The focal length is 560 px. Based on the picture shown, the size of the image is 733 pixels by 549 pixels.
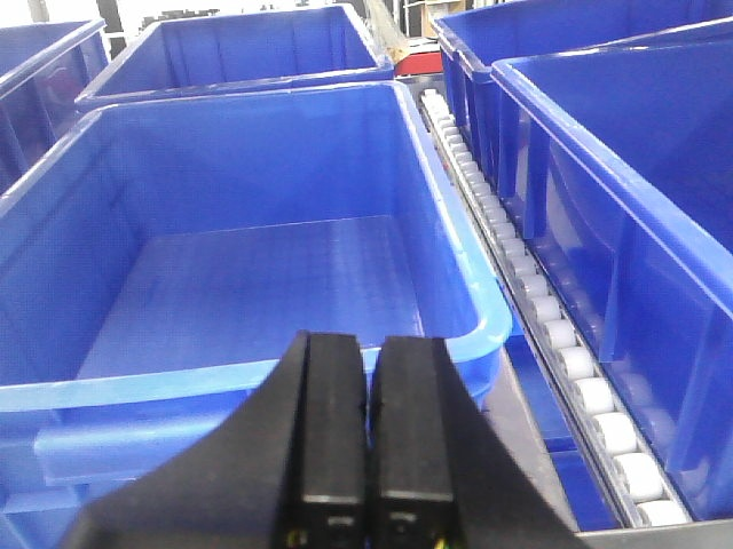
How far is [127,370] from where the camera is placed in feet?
1.55

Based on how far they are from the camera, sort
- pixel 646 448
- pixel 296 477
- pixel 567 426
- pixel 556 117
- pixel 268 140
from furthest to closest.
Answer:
pixel 268 140 > pixel 556 117 > pixel 567 426 > pixel 646 448 > pixel 296 477

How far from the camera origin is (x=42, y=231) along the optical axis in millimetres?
443

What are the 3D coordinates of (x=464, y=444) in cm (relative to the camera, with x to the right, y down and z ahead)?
(1.7, 2.9, 8.5)

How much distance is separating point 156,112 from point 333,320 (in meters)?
0.28

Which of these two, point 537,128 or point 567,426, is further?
point 537,128

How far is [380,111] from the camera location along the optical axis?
591mm

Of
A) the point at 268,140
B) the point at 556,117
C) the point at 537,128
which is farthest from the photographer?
the point at 268,140

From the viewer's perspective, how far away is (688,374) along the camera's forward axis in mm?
326

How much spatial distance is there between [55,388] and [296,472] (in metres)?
0.20

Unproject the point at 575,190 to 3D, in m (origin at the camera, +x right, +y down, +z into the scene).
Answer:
(0.178, -0.047, 0.457)

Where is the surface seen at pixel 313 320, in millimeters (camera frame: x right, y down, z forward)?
(-37, 65, 513)

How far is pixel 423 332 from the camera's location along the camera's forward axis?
48.7 cm

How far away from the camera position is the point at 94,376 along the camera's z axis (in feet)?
1.53

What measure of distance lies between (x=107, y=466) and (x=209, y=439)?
0.20 metres

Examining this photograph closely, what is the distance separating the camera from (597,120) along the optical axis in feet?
2.15

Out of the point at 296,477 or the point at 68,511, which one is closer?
the point at 296,477

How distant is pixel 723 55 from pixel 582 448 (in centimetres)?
46.9

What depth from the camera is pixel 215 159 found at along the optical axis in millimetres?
612

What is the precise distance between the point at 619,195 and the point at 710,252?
85 millimetres

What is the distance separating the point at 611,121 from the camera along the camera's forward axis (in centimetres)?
65.5

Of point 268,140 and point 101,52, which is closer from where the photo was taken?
point 268,140

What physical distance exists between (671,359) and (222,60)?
0.85 m
